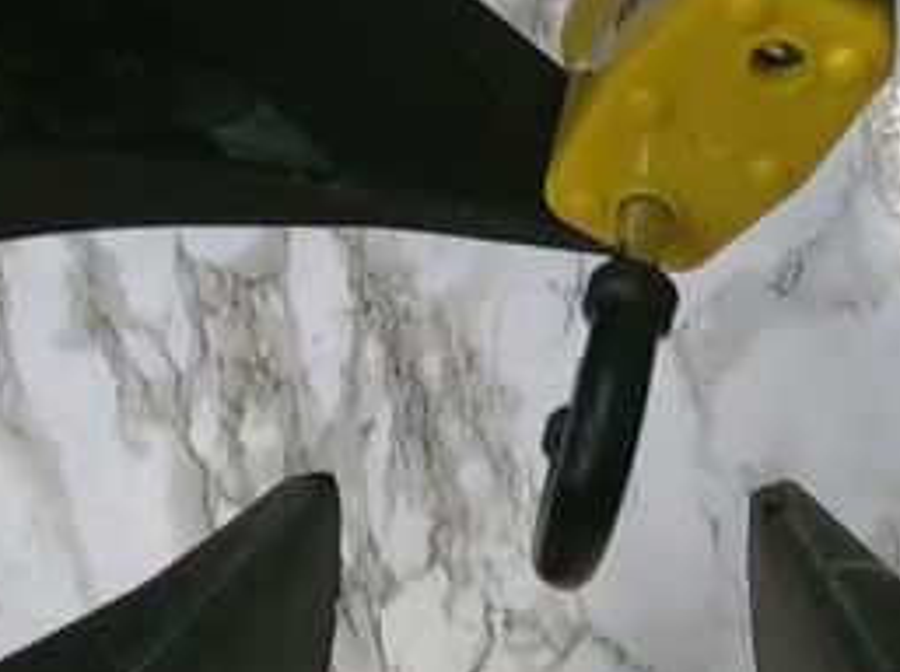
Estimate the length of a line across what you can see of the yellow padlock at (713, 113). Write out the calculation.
Real size ≈ 3.0 cm
Edges: (572, 76), (832, 145)
Apparent size = √((832 - 572)² + (145 - 76)²) = 269 px
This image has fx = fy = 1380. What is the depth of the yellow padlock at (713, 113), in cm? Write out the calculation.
Distance = focal length · real size / apparent size = 1380 · 3.0 / 269 = 15.4 cm
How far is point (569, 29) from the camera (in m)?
0.17
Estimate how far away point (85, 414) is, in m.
0.52
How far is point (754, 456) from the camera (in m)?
0.39
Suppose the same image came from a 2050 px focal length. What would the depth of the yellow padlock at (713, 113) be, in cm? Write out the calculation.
Distance = focal length · real size / apparent size = 2050 · 3.0 / 269 = 22.9 cm
